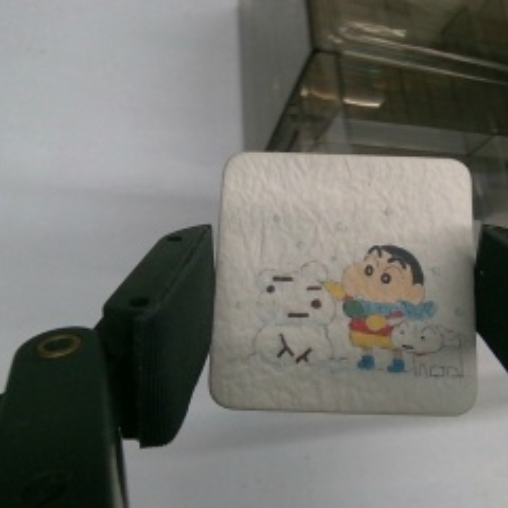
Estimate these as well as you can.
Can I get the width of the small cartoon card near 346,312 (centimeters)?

5.1 cm

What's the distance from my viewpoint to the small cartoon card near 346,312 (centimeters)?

8.9 cm

